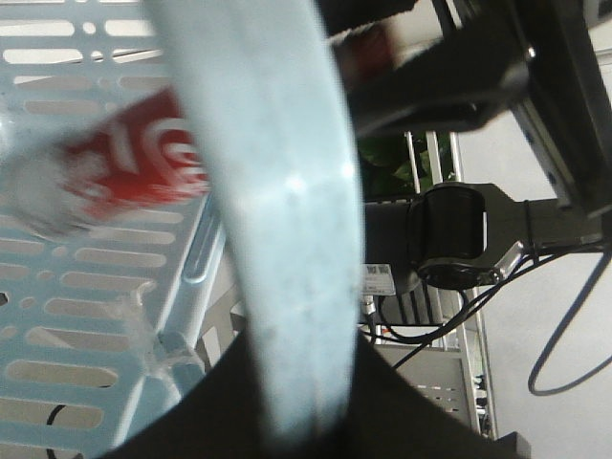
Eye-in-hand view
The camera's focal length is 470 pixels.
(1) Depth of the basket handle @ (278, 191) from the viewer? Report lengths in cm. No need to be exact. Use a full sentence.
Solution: The z-distance from the camera to the basket handle @ (278, 191) is 6 cm.
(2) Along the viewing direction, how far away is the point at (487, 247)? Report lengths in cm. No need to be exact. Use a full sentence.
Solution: The camera sees the point at (487, 247) at a depth of 41 cm.
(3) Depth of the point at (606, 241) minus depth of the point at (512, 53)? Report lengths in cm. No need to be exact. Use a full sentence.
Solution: The depth of the point at (606, 241) exceeds that of the point at (512, 53) by 25 cm.
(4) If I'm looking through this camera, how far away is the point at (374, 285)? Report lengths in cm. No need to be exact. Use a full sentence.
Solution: The point at (374, 285) appears at a camera distance of 48 cm.
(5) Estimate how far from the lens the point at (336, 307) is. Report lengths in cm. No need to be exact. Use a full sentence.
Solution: From the lens, the point at (336, 307) is about 7 cm away.
